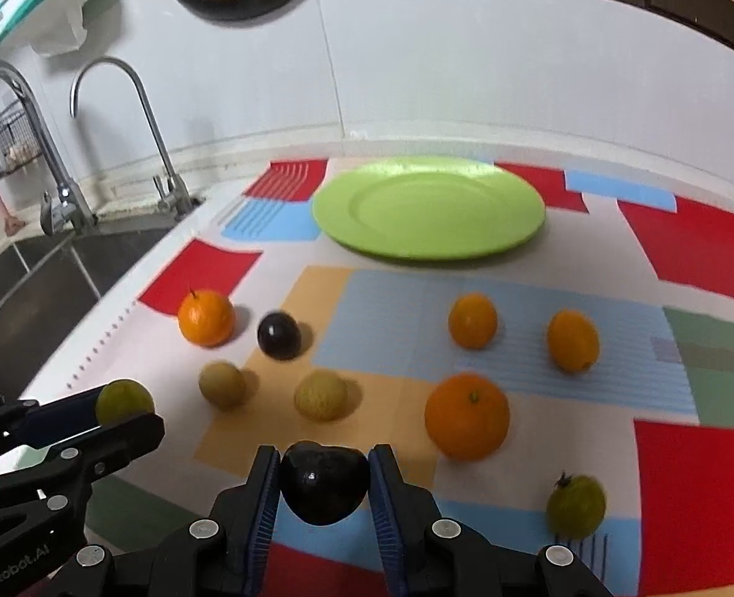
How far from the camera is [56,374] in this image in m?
0.244

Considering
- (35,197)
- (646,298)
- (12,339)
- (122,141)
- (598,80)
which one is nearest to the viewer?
(646,298)

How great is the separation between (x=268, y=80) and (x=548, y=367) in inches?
18.17

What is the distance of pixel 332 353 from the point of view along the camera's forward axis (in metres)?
0.233

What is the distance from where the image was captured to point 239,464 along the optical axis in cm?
17.7

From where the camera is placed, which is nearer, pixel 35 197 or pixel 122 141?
pixel 122 141

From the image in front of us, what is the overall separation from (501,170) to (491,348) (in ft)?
0.811

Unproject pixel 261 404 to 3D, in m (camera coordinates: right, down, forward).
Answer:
(-0.060, 0.060, 0.207)

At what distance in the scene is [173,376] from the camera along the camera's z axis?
0.752 ft

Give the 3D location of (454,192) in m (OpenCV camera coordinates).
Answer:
(0.092, -0.111, 0.383)

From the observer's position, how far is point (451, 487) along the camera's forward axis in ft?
0.524

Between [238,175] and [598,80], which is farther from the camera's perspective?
[238,175]

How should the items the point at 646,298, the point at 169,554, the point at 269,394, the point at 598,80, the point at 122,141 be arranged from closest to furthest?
the point at 169,554
the point at 269,394
the point at 646,298
the point at 598,80
the point at 122,141

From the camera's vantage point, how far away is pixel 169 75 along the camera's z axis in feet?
1.467

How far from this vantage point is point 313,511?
99 mm

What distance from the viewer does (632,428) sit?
0.168 m

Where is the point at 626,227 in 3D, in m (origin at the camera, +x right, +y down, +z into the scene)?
(0.269, -0.082, 0.329)

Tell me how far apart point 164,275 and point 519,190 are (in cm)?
34.7

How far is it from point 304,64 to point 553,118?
303mm

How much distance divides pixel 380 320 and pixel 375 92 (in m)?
0.317

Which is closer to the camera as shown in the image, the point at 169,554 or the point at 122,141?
the point at 169,554

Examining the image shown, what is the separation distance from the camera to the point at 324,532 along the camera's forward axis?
0.481ft

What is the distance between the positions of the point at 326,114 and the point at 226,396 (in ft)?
1.289
